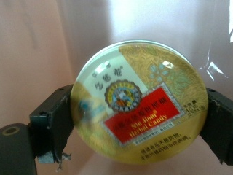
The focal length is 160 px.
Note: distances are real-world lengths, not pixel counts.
direct distance the spot at <20, 63>–the spot at <122, 17>: 4 inches
estimated 3D distance, the spot at <80, 30> to the spot at <214, 33>: 4 inches
more remote of the spot at <20, 63> and the spot at <122, 17>: The spot at <20, 63>
distance camera to the spot at <58, 27>: 5 inches
measured distance the spot at <52, 53> to the spot at <58, 27>: 1 inch
camera-nearest of the spot at <56, 46> and the spot at <214, 33>: The spot at <214, 33>
camera range to the spot at <52, 53>: 5 inches
